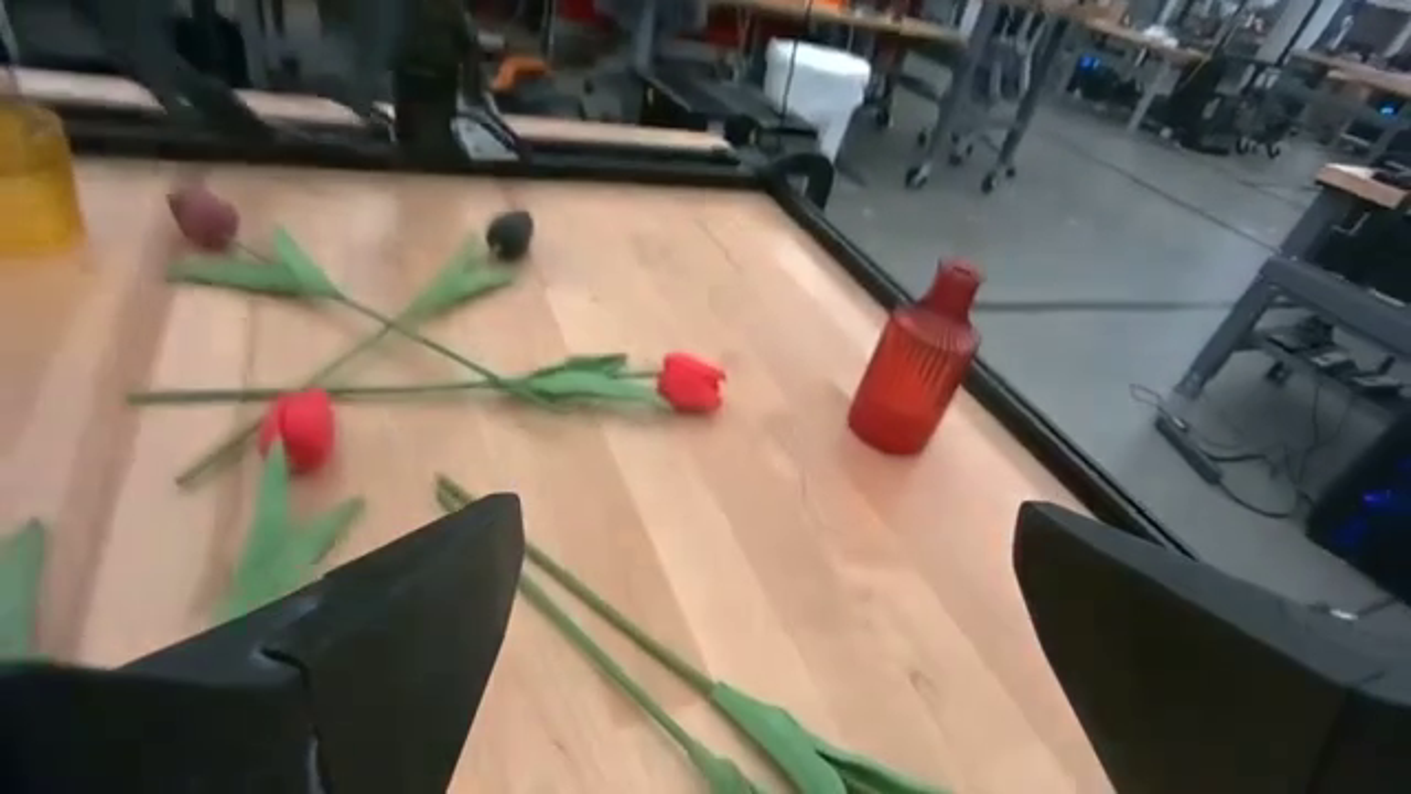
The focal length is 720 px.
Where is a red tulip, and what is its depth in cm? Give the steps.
Location: (688, 378)
Edges: (658, 382), (722, 382)
Apparent size = 722 - 658 = 64 px
Real size ≈ 4.1 cm
Depth = focal length * real size / apparent size = 720 * 4.1 / 64 = 46.1 cm
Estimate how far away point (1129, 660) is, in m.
0.08
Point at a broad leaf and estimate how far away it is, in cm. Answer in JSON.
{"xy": [292, 254], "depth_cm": 48.6}
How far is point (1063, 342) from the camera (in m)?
2.68
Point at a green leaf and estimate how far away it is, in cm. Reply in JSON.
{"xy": [23, 548], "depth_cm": 29.2}
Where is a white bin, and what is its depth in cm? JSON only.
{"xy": [825, 89], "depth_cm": 289.5}
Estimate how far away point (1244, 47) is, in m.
5.04
